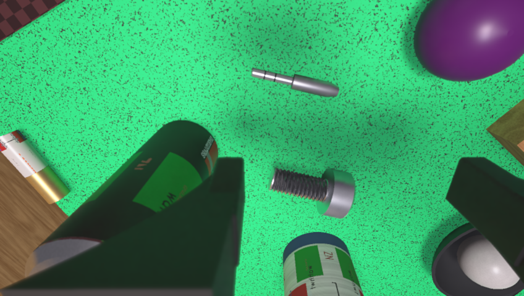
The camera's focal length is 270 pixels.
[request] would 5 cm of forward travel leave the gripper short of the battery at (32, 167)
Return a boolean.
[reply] true
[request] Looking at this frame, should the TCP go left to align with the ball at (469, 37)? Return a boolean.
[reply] false
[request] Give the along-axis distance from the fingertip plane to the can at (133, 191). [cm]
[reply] I'd say 2.1 cm.
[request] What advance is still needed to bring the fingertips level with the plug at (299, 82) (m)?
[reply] 0.108 m from the fingertips.
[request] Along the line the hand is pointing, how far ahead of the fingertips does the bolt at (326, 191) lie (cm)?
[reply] The bolt at (326, 191): 9.2 cm.
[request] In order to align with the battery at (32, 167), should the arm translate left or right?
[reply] The battery at (32, 167)? left.
